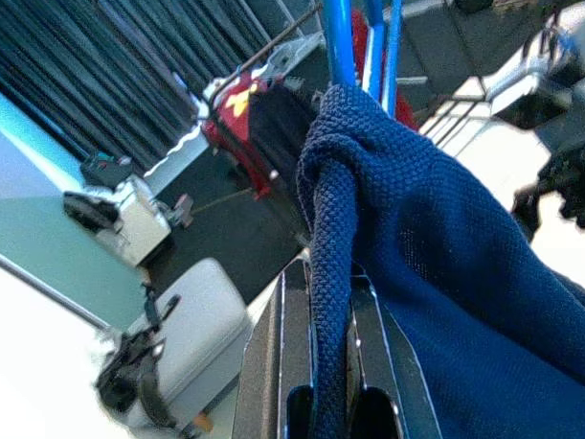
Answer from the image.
Operator: the depth at pixel (438, 349)? (Unit: millimetres)
Robot: Around 102 mm.
Operator: What depth does the camera see pixel (325, 163) at? (Unit: millimetres)
Robot: Roughly 85 mm.
Operator: Tell me how far into the scene pixel (156, 381) sits, measured from the camera. (Unit: millimetres)
Robot: The camera is 1256 mm from pixel (156, 381).
Operator: Pixel (461, 326) — depth? (Unit: millimetres)
Robot: The camera is 107 mm from pixel (461, 326).
Operator: Is pixel (248, 392) less than 100 mm from the camera? Answer yes or no.
Robot: yes
Operator: Pixel (459, 249) is it farther from camera than pixel (319, 359)? Answer yes or no.
Robot: yes
Operator: Quick check: how far is pixel (461, 326) from pixel (156, 381)? (Unit: millimetres)
Robot: Roughly 1340 mm in a straight line.
Operator: How far apart, point to point, are pixel (459, 249) and pixel (438, 349)? (Unit: millimetres)
Robot: I get 27 mm.
